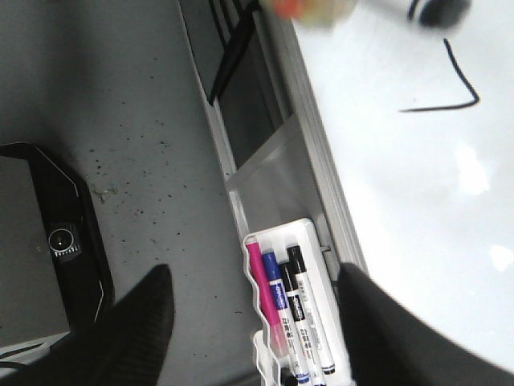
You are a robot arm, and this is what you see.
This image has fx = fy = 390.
Query: Is the marker located at (299,366) to the gripper's left or to its right?
Result: Hmm, right.
Query: Suppose you drive the end effector forward by 40 cm. Would you still come up short of the marker located at (299,366)?
Result: No.
